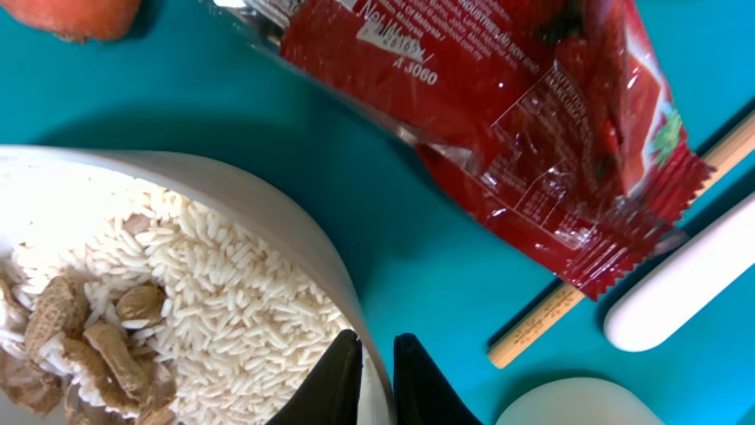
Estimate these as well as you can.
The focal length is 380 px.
<question>How far should you strafe to line up with the carrot? No need to be exact. Reply in plain English.</question>
<answer>From here, 6 cm left.</answer>
<question>How far back from the lens is the carrot? No need to be exact. Reply in plain English.</question>
<answer>7 cm or so.</answer>
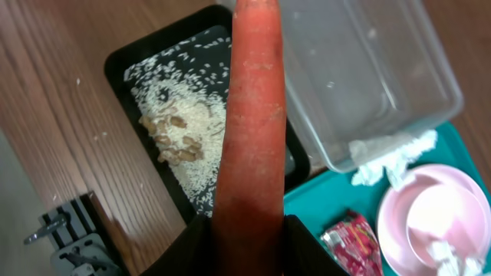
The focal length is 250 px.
<question>How far should you strafe to line up with the pale pink plate at pixel (432, 175)? No need to be exact. Reply in plain English.</question>
<answer>From here, 28 cm right.</answer>
<question>How far back from the lens is the white napkin at pixel (394, 161)? No need to be exact. Reply in plain English.</question>
<answer>36 cm or so.</answer>
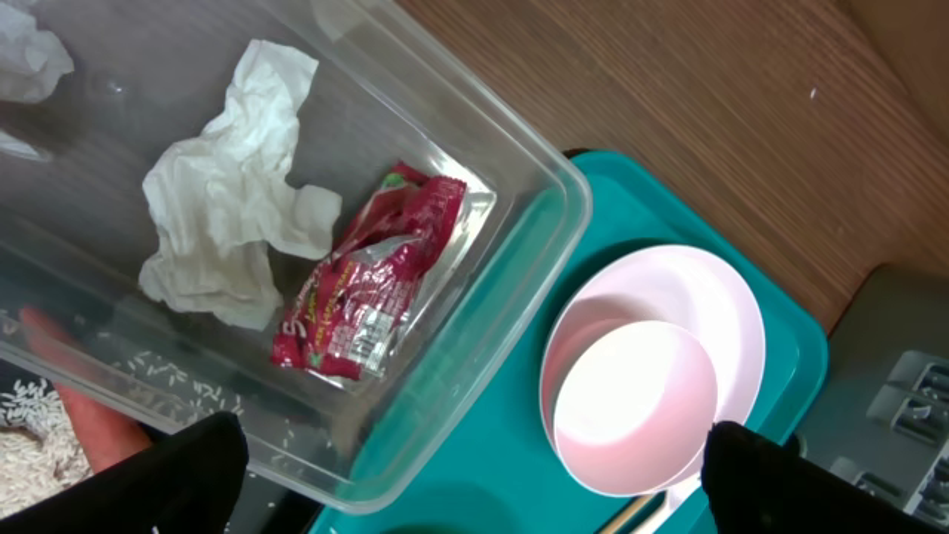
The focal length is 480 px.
<question>How far should you strafe to line up with the shiny red snack wrapper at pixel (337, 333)? No need to be exact. Reply in plain English.</question>
<answer>From here, 7 cm left.</answer>
<question>How far back from the lens is the shiny red snack wrapper? No need to be exact. Reply in plain English.</question>
<answer>25 cm or so.</answer>
